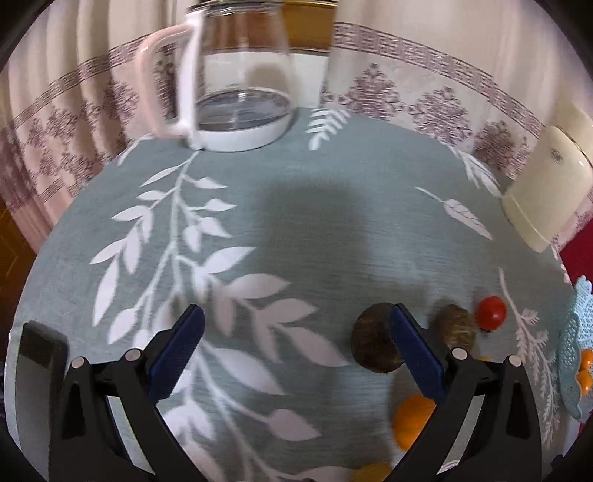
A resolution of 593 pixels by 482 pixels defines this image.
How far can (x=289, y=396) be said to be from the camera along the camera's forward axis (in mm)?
106

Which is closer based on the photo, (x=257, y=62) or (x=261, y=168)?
(x=261, y=168)

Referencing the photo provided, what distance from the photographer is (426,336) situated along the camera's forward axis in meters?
0.076

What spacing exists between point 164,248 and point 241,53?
0.424 meters

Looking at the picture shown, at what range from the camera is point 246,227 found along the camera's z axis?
17.5cm

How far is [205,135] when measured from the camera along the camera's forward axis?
0.225m

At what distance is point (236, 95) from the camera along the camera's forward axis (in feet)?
0.897

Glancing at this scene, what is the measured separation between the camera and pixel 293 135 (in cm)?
27.3

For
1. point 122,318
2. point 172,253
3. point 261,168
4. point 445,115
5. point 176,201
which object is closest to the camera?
point 122,318

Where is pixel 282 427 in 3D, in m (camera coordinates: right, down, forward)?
(-0.007, 0.101, 0.094)

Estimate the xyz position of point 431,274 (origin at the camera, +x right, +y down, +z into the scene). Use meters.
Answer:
(0.114, 0.026, 0.162)

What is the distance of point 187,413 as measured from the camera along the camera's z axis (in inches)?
3.60

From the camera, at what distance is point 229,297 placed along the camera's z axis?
140 millimetres

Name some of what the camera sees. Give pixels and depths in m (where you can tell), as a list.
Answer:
- small red tomato (491, 312)
- dark brown fruit (374, 337): 0.108 m
- glass kettle (237, 74)
- yellowish fruit (371, 473)

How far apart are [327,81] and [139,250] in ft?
1.228

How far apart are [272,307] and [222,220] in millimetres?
82

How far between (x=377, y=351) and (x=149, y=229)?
0.187m

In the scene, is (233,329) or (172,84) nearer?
(233,329)
